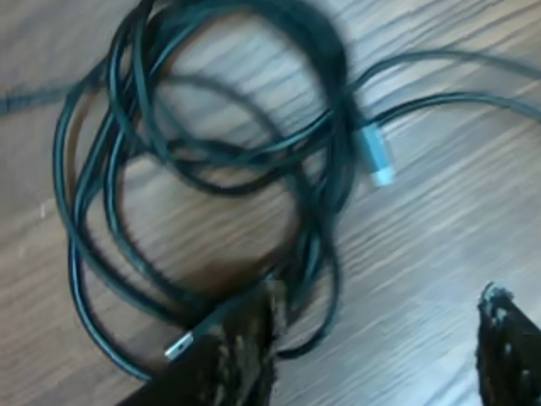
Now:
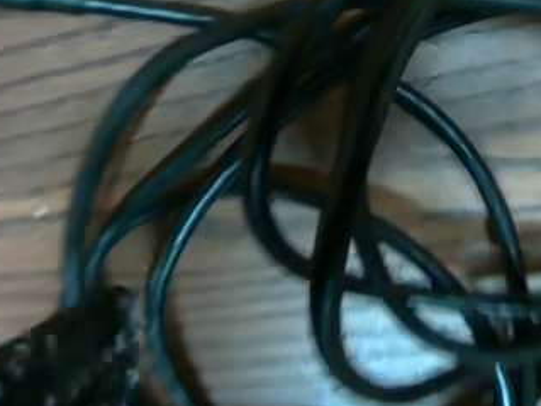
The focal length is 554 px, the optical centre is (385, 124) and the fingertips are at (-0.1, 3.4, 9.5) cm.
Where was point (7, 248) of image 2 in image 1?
[34, 241]
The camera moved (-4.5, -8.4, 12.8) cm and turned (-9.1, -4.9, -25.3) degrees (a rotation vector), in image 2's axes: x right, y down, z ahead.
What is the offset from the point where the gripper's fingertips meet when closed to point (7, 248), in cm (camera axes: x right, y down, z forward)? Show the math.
In image 1: (34, 241)
Lens distortion: small
With the camera's turn undone = (34, 241) rotated by (9.1, 4.9, 25.3) degrees = (99, 8)
Shift in y = 8 - 248 = -240 px
Pixels from centre = 8 - 124 = -116 px
Depth = (focal length * move down - pixels from centre * move ahead) / shift = (554 * (-8.4) - (-116) * 12.8) / (-240) = (-4653.6 - (-1484.8)) / (-240) = -3168.8 / (-240) = 13.2 cm
Right of the camera = (x - centre x) * depth / focal length = (7 - 385) * 13.2 / 554 = -9.0 cm
Down from the camera = (y - centre y) * depth / focal length = (248 - 124) * 13.2 / 554 = 3.0 cm
From the fingertips = (right, down, depth) - fingertips = (-9.0, 3.0, 13.2) - (-0.1, 3.4, 9.5) = (-8.9, -0.4, 3.7) cm
If I closed now, would that point be between the fingertips? no
